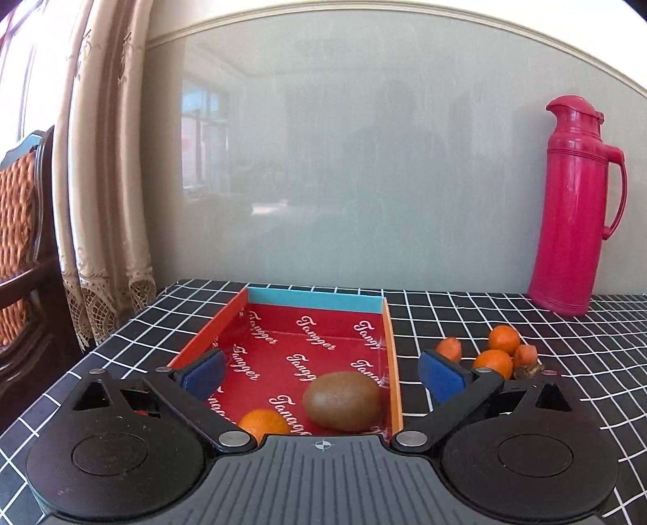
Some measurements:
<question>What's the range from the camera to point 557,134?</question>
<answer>13.9 inches</answer>
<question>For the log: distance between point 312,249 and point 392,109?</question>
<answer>11.6 inches</answer>
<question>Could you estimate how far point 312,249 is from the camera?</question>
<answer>21.8 inches</answer>
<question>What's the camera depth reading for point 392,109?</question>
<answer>17.9 inches</answer>
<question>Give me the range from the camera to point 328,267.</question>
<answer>22.0 inches</answer>
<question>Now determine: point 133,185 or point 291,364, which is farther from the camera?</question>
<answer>point 133,185</answer>
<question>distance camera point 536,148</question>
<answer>16.9 inches</answer>
